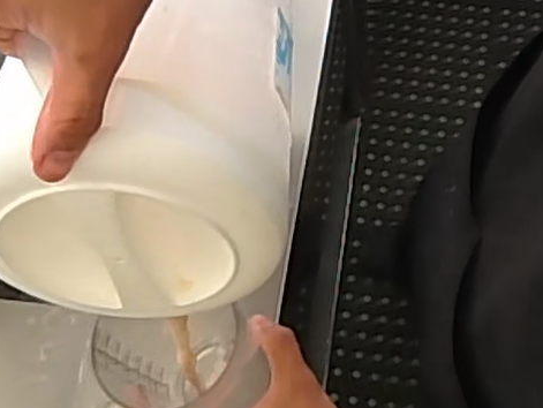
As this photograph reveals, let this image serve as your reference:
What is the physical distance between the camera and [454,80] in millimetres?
1513

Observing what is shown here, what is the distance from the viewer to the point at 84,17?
0.286 metres

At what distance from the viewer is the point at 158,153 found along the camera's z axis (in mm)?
327

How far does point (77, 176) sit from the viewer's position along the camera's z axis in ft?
1.093

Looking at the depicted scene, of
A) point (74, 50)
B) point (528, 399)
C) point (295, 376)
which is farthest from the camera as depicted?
point (295, 376)

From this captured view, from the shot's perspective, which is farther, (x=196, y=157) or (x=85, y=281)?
(x=85, y=281)

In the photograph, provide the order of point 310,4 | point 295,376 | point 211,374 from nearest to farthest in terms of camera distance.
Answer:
point 295,376 < point 211,374 < point 310,4

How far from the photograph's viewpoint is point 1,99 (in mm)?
357

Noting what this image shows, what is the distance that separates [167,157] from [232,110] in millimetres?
49

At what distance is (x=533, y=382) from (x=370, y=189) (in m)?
1.095

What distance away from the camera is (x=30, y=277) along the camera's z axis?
16.02 inches

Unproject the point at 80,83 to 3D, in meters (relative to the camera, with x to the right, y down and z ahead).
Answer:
(-0.073, -0.047, 0.298)

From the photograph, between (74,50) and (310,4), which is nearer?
(74,50)

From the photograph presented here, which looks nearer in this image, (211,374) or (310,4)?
(211,374)

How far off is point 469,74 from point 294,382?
1162mm

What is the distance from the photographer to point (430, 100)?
1.509 metres

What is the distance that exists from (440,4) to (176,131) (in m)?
1.367

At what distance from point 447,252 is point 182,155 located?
24.6 cm

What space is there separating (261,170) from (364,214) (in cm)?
109.8

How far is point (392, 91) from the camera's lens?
1527 mm

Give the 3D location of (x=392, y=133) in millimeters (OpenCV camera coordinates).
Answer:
(246, -144, 1496)

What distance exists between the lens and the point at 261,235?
1.194ft

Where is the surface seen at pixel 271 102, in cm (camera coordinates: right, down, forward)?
(0.0, -5.3, 39.0)
